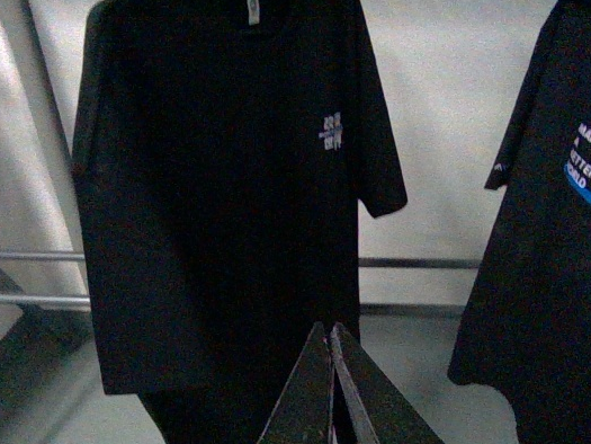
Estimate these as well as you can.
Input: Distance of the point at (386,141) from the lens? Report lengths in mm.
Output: 682
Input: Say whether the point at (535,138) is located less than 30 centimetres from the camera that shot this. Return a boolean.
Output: False
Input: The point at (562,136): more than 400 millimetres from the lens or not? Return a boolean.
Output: True
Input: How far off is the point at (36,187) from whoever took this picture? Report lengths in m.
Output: 1.369
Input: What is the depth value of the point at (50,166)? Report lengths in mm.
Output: 1340
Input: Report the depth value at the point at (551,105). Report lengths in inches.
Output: 25.3
